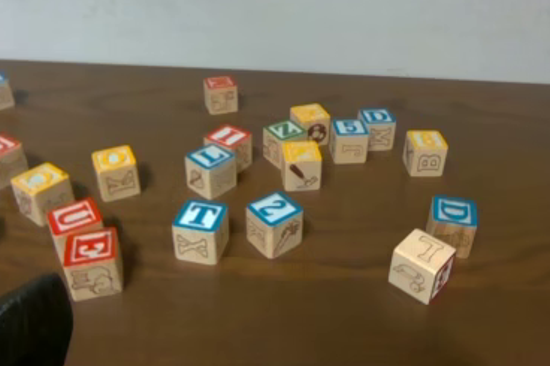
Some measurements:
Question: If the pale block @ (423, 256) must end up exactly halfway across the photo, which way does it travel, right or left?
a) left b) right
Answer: a)

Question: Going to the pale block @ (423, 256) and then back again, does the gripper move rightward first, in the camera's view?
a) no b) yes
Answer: b)

